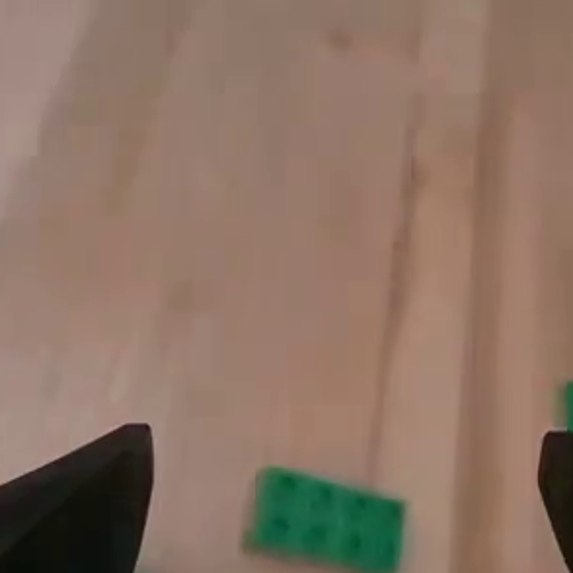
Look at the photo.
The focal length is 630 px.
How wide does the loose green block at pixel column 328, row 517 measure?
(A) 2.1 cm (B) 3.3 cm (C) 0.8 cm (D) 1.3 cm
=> B
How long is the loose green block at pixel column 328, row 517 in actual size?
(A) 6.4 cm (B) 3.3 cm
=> A
